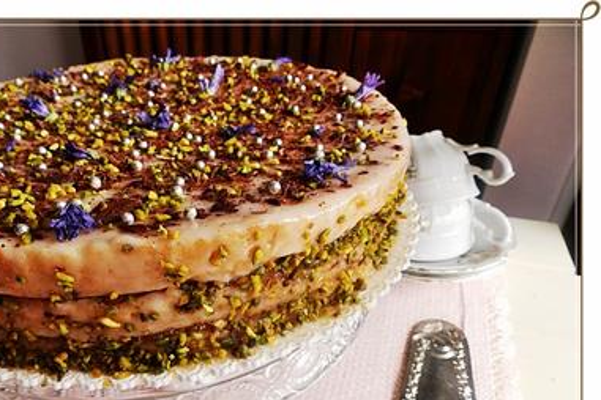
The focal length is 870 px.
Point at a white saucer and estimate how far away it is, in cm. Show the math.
Position in the image: (480, 252)
Opposite edges: (414, 276), (510, 222)
Span in the image = √((510 - 414)² + (276 - 222)²) = 110 px
Real span ≈ 7.3 cm
Depth = focal length × real span / span in the image = 870 × 7.3 / 110 = 57.7 cm
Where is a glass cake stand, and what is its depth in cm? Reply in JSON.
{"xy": [158, 396], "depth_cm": 41.4}
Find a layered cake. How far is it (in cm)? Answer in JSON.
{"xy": [144, 208], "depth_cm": 39.3}
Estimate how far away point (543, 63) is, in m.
0.687
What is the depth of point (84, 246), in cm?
37.3
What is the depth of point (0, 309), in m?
0.389
